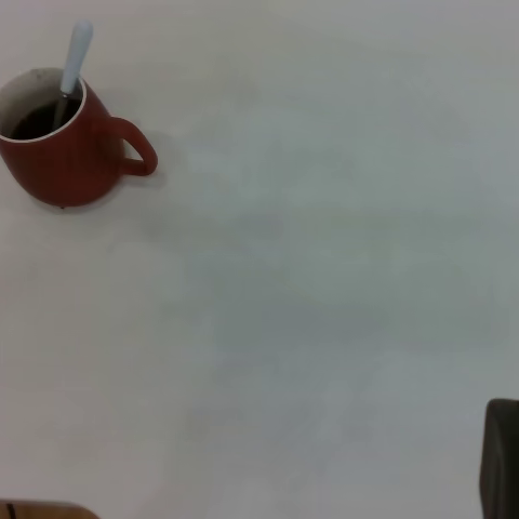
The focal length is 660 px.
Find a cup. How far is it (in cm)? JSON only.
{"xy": [62, 162], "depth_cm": 51.2}
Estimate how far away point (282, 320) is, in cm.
51.3
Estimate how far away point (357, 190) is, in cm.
57.0
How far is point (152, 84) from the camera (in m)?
0.63
